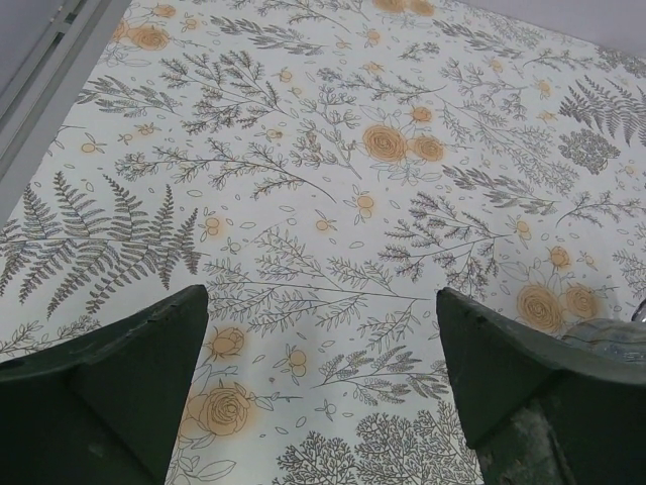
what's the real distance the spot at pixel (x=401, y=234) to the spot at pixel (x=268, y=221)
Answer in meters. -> roughly 0.101 meters
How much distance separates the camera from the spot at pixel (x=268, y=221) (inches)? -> roughly 11.2 inches
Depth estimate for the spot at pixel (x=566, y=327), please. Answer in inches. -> roughly 11.8 inches
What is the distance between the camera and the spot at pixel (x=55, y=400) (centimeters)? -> roughly 6.6 centimeters
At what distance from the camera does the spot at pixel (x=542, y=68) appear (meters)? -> roughly 0.437 meters
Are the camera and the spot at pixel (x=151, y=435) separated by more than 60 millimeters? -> yes
